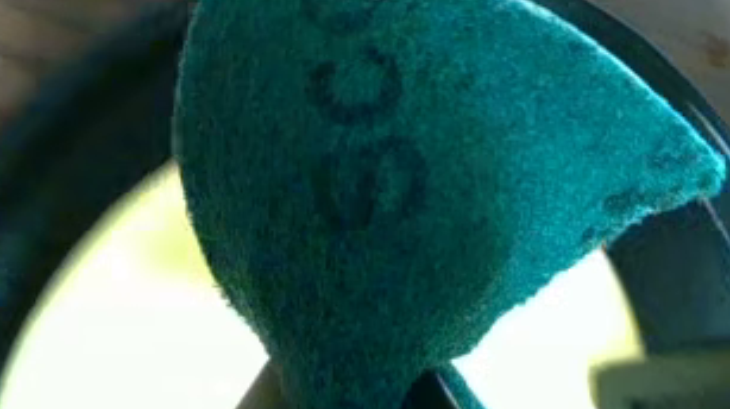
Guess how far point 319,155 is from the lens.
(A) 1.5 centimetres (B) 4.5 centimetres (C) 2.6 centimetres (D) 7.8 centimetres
(D)
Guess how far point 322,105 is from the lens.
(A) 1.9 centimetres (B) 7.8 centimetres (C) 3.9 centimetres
(B)
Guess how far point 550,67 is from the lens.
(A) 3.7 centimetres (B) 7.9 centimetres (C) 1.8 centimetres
(B)
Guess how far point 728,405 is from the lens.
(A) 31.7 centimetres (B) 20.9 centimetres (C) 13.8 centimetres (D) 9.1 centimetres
(B)
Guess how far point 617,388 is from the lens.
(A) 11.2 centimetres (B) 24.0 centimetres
(B)
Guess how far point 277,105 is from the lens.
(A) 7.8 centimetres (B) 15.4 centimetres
(A)
